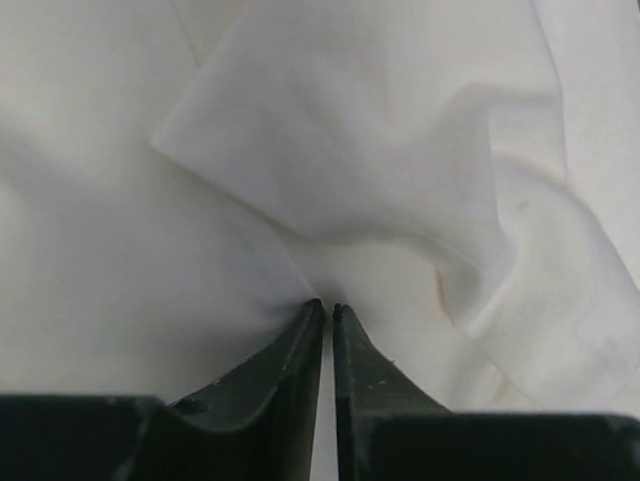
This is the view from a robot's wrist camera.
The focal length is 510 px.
How far from the surface at [92, 313] is the surface at [302, 204]?
A. 18.7 centimeters
B. 10.8 centimeters
C. 6.2 centimeters
D. 32.5 centimeters
Answer: C. 6.2 centimeters
How far from the surface at [61, 302] is the surface at [297, 405]?
A. 7.4 centimeters
B. 12.0 centimeters
Answer: A. 7.4 centimeters
How far from the surface at [514, 324] is the surface at [193, 244]?
A. 6.5 centimeters
B. 12.1 centimeters
C. 3.5 centimeters
D. 1.9 centimeters
Answer: B. 12.1 centimeters
